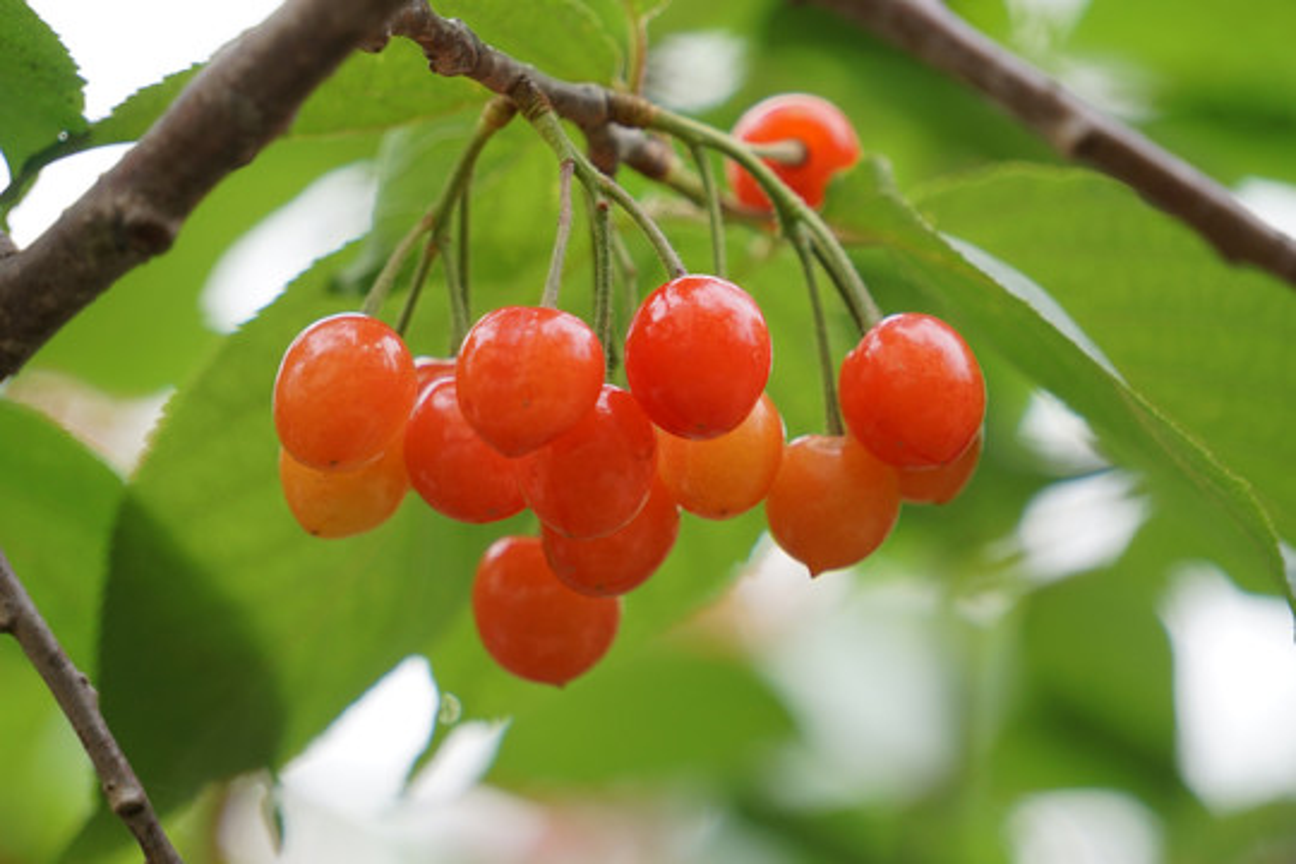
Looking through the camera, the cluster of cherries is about 0.259 m away.
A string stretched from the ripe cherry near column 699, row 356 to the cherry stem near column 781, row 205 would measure 0.043 m.
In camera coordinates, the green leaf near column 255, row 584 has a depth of 0.325 m.
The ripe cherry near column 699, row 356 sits 0.254 m from the camera.
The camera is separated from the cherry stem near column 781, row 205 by 0.291 m.
